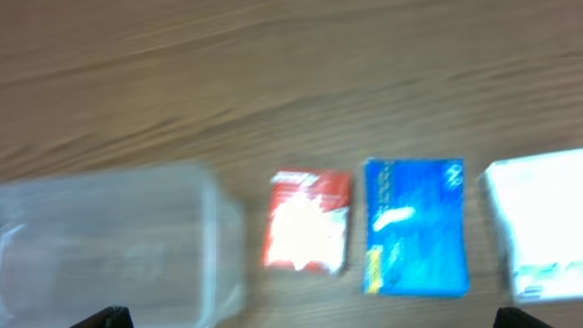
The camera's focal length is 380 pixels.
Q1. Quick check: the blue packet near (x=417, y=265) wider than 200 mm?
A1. No

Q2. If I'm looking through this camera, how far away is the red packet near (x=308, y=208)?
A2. 33.3 cm

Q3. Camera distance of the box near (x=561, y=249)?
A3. 28.2 cm

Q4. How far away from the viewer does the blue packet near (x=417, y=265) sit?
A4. 30.6 cm

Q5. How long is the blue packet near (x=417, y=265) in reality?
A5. 11.4 cm

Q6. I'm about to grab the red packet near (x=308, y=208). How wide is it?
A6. 6.9 cm

